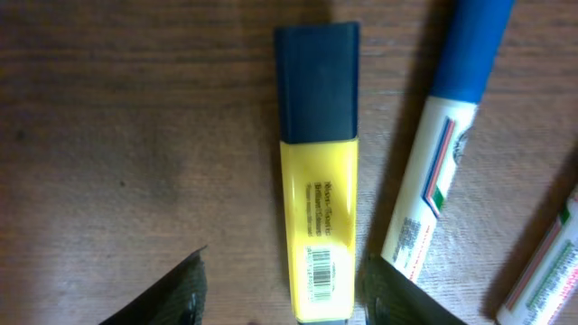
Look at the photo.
jaw tips to the blue-capped whiteboard marker seen at (482, 14) forward along the gripper's pointing direction (cm) = 2
the blue-capped whiteboard marker seen at (482, 14) left-right offset relative to the gripper (cm; positive means left) = -6
the yellow highlighter seen at (316, 49) alignment move from the gripper axis (cm; use signs: + is left and up) = [-1, 7]
